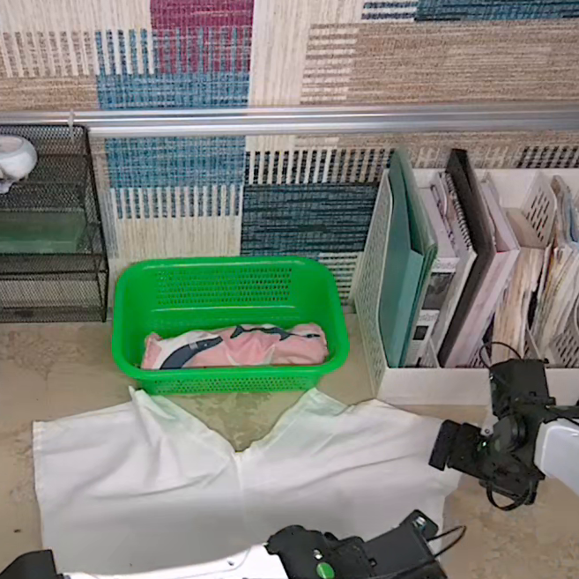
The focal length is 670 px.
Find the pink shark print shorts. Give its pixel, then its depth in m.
(249, 344), 1.068 m
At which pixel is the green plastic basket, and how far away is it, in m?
(244, 323), 1.103 m
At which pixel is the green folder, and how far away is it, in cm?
(407, 267), 88.4 cm
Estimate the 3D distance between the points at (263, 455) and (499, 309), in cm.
42.0
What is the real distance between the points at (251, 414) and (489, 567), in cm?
40.8
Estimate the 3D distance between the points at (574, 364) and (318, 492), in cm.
48.5
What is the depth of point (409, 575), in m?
0.577
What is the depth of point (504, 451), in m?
0.742
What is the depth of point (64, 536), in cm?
93.7
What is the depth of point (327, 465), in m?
1.014
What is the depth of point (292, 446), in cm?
102.8
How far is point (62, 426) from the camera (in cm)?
106.7
